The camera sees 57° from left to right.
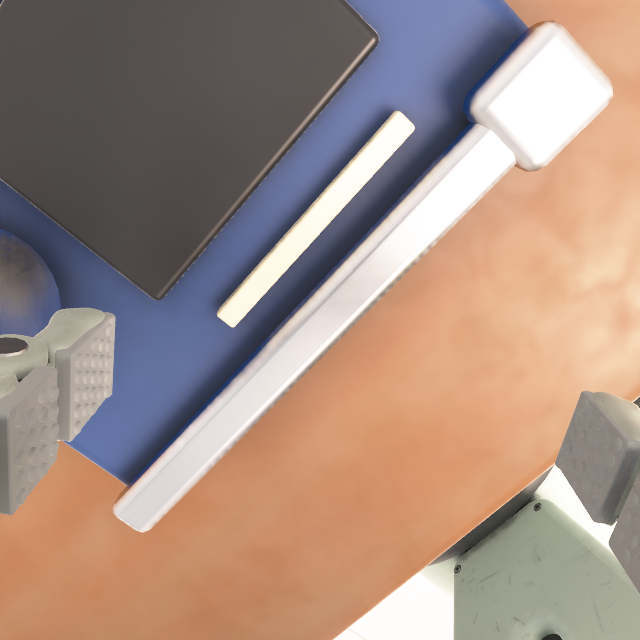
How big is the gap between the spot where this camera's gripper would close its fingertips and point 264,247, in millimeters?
55

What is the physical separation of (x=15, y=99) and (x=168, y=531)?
20.8 centimetres

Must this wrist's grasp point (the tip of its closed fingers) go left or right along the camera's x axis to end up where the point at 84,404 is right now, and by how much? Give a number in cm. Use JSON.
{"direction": "left", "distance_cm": 5.9}

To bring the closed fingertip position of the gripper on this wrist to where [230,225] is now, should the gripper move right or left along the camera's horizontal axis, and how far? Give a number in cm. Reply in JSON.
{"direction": "left", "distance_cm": 3.3}

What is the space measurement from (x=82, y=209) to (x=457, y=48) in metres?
0.114

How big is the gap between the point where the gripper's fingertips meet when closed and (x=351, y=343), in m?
0.100

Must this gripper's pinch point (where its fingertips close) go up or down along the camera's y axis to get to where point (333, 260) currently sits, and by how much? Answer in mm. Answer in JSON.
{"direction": "up", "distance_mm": 36}

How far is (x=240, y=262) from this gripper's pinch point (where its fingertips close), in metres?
0.056

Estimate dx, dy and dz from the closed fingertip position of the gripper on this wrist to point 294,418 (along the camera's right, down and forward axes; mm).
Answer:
(-18, 26, 114)

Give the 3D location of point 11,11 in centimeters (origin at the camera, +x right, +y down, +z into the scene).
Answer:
(-8.0, -8.0, 15.1)

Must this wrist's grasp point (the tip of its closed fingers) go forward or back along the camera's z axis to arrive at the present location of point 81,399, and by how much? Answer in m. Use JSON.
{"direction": "back", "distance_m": 0.019}

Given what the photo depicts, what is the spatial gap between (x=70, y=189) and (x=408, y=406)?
0.162 metres

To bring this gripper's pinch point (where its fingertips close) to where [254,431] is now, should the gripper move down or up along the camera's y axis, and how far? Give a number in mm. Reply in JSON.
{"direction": "down", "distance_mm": 33}

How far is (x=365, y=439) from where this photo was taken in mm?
265

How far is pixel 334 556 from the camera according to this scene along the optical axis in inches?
11.42

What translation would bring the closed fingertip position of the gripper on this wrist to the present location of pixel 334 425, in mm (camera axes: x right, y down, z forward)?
(0, 30, 115)

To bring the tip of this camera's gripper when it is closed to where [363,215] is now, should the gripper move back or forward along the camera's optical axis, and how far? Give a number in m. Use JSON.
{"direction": "forward", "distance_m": 0.025}

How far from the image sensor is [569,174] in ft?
0.727

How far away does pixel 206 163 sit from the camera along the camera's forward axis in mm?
164

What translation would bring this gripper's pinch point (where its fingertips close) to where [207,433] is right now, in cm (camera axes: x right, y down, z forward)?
(-4.2, 1.9, 3.9)
